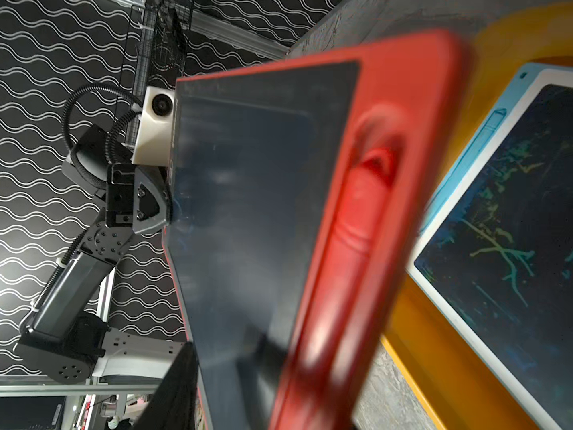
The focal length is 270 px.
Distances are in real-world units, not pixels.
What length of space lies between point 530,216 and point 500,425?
13.6 centimetres

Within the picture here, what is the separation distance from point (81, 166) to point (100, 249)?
10.8 cm

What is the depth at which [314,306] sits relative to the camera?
65mm

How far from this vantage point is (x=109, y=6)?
62.7 cm

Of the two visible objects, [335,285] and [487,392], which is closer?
[335,285]

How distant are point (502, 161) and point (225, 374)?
0.835 feet

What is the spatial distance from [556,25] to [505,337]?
19.7 cm

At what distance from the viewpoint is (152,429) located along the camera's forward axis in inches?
2.28

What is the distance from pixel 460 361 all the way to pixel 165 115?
0.339 metres

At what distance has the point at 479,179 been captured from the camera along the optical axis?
0.253 meters

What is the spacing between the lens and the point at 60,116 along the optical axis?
2.034 feet

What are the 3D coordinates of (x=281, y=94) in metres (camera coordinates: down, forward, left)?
(-0.031, 0.073, 0.002)

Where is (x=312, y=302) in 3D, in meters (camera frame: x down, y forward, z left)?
(0.019, 0.065, -0.006)

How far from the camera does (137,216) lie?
0.250 meters

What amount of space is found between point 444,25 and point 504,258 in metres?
0.264

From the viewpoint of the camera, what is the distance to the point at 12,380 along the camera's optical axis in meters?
0.661

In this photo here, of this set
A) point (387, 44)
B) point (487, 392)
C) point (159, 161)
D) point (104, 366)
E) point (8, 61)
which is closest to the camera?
point (387, 44)

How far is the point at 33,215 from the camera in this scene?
628 millimetres

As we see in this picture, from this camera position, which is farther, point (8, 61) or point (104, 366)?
point (8, 61)

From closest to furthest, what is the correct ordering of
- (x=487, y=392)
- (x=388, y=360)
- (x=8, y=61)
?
1. (x=487, y=392)
2. (x=388, y=360)
3. (x=8, y=61)

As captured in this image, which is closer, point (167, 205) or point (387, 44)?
point (387, 44)

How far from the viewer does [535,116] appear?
8.88 inches

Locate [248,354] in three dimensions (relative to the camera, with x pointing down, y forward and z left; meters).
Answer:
(0.044, 0.092, 0.013)
